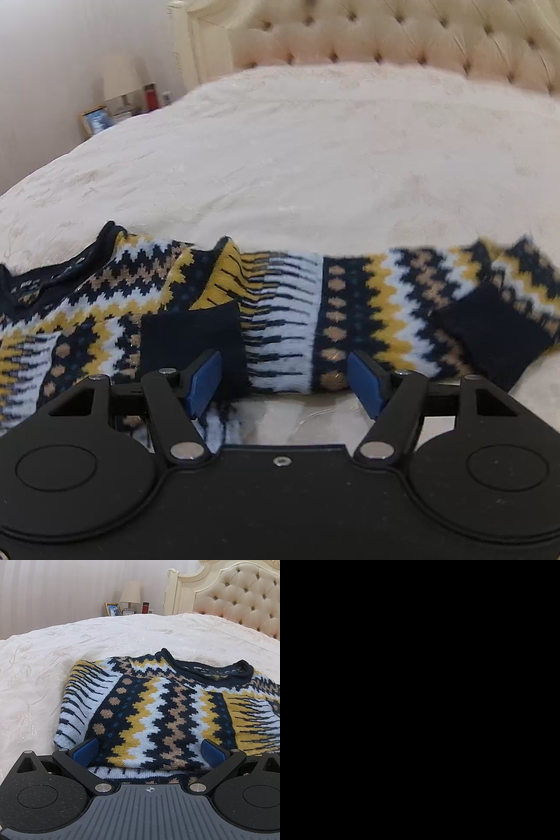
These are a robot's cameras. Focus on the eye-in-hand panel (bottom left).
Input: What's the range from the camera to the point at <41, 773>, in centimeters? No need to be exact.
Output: I'd estimate 6 cm.
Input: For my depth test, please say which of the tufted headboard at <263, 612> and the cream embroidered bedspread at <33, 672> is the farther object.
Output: The tufted headboard, by depth.
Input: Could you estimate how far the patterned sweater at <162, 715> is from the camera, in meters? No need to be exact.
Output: 0.15 m.
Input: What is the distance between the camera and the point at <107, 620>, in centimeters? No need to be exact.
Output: About 55 cm.
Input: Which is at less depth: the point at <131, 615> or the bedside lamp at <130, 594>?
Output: The point at <131, 615> sits closer.
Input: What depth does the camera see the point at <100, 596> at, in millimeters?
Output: 1221 mm from the camera.
